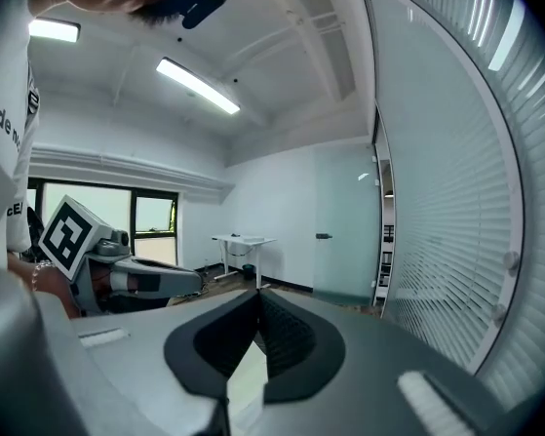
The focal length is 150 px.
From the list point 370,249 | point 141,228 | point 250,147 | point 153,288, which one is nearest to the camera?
point 153,288

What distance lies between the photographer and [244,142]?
3142 millimetres

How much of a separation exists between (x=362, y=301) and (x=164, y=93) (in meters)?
4.494

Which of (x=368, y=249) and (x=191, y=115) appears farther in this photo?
(x=191, y=115)

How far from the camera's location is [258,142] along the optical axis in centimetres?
291.8

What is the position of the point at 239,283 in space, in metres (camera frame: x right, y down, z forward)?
(-0.613, 1.236, 2.592)

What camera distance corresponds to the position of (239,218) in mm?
3119

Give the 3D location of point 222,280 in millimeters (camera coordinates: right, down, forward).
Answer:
(-964, 1232, 2662)

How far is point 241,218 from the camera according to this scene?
3090 mm

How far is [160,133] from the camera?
6.670 feet

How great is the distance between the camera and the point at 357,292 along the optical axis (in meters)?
1.853

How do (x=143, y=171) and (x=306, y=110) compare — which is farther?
(x=306, y=110)

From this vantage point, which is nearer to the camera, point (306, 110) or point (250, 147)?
point (306, 110)

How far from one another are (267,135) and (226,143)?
4.019 feet

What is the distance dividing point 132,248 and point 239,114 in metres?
3.295

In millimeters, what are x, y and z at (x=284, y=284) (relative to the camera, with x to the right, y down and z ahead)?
(220, 1193, 2521)

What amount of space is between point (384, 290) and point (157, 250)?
13.477 feet

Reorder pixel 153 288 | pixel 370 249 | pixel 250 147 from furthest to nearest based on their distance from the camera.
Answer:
pixel 250 147, pixel 370 249, pixel 153 288

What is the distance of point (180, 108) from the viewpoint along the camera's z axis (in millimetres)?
2077

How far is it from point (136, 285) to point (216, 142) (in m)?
3.768

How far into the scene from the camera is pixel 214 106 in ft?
7.261

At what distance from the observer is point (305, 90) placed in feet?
6.659

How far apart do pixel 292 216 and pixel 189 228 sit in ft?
6.985
